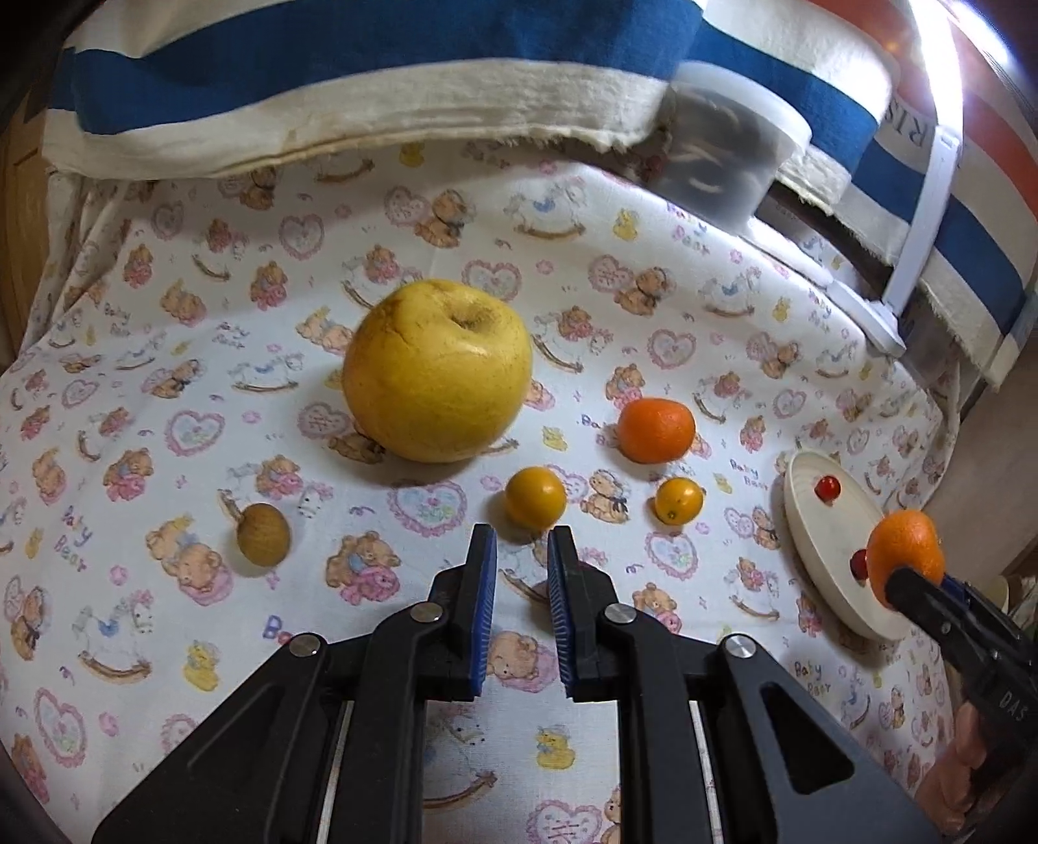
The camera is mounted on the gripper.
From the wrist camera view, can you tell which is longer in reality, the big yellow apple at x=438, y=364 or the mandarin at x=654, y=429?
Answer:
the big yellow apple
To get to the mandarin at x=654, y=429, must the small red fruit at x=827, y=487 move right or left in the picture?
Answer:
left
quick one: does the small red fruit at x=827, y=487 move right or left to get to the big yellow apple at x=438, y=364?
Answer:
left
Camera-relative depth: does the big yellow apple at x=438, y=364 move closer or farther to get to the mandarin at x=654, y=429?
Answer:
farther
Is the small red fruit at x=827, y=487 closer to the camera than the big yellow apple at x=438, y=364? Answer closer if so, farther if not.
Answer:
farther
